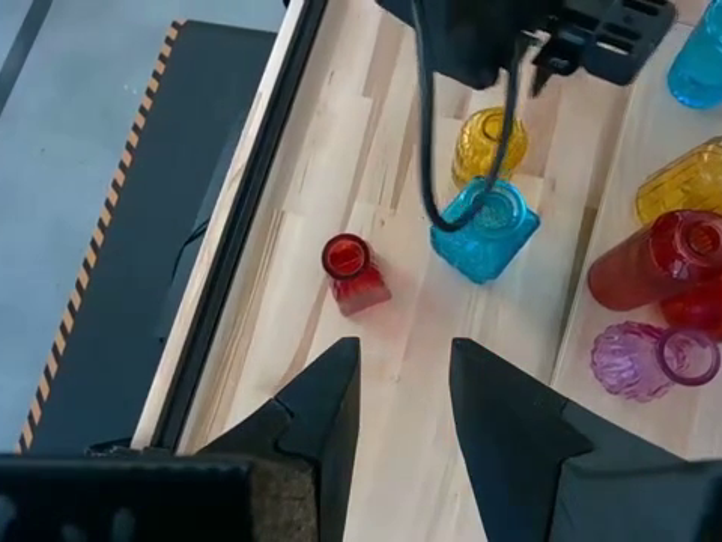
The camera sees the red vase at (x=351, y=271) at a depth of 37.4 centimetres.
Out of point (x=492, y=428) and point (x=18, y=62), the one further from the camera is point (x=18, y=62).
Seen from the camera, point (x=348, y=39) lies at a depth of 54.6 centimetres.
Taking depth into account, point (x=492, y=428) and the red vase at (x=351, y=271) are 29.8 centimetres apart.
Point (x=480, y=337) and point (x=355, y=66) sit about 32.1 centimetres from each other.
The segment joining point (x=18, y=62) and point (x=447, y=276) has a length of 184.3 centimetres.
Relative to the camera, point (x=447, y=276) sits at a depth of 47.4 centimetres.
